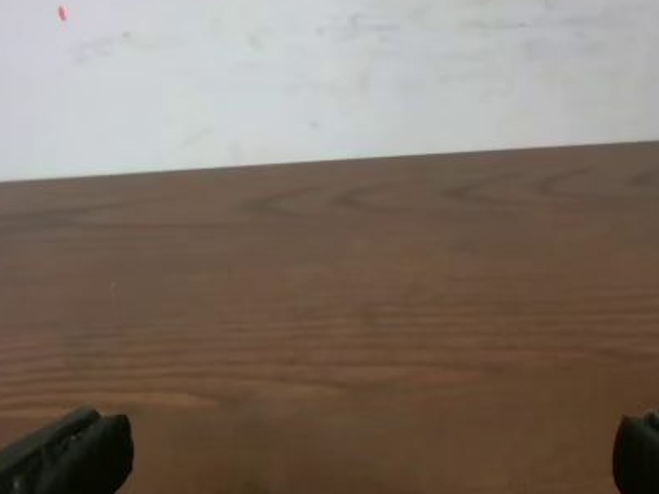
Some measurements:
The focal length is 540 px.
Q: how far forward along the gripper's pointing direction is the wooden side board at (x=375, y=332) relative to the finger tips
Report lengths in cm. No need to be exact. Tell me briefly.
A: Something like 23 cm.
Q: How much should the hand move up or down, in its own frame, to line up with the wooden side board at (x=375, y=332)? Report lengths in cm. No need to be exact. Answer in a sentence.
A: Move the gripper 14 cm down.
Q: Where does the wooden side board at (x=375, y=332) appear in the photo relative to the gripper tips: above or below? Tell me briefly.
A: The wooden side board at (x=375, y=332) appears above the gripper tips in the photo.
